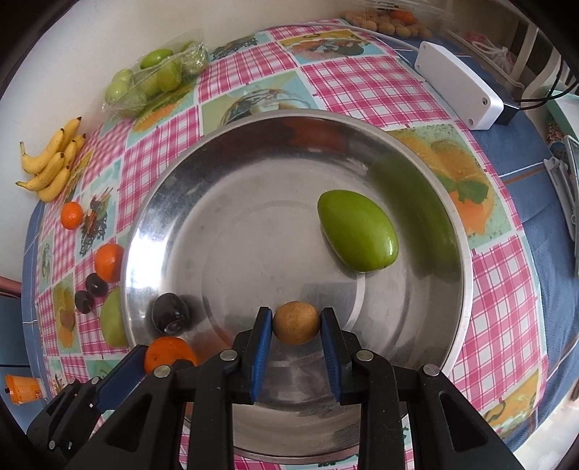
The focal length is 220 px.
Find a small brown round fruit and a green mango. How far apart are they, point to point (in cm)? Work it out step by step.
Small brown round fruit: at (295, 323), depth ~ 11.1 cm
Green mango: at (357, 236), depth ~ 11.2 cm
Gap in the image plane ~ 5.5 cm
Depth gap = 11.2 - 11.1 = 0.1 cm
Straight-line distance = sqrt(gap in the image plane**2 + depth gap**2) = sqrt(5.5**2 + 0.1**2) = 5.5 cm
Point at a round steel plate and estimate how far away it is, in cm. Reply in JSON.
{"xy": [173, 174], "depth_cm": 14.4}
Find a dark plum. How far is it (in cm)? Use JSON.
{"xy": [169, 315], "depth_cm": 13.1}
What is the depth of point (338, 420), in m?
0.110
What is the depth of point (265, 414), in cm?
12.2
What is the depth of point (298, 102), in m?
0.175
